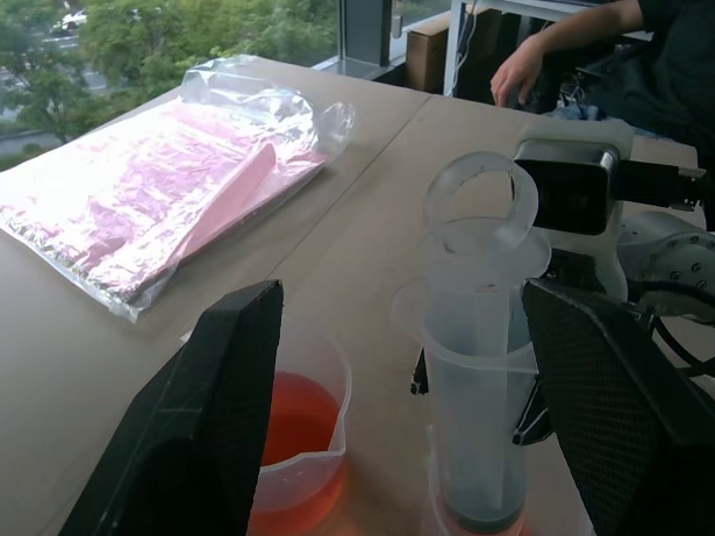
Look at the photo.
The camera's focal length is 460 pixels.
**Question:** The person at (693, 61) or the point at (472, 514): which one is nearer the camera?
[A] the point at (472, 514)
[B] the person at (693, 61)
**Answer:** [A] the point at (472, 514)

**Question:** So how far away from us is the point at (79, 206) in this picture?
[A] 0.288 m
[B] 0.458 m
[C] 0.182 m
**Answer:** [B] 0.458 m

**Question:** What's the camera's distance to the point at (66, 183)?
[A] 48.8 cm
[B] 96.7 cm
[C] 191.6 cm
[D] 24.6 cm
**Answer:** [A] 48.8 cm

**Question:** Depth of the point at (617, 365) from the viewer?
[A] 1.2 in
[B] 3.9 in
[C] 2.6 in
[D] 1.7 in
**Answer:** [C] 2.6 in

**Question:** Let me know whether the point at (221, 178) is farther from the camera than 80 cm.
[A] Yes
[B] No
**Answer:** [B] No

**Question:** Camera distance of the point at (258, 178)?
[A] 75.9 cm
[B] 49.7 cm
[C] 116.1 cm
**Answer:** [B] 49.7 cm

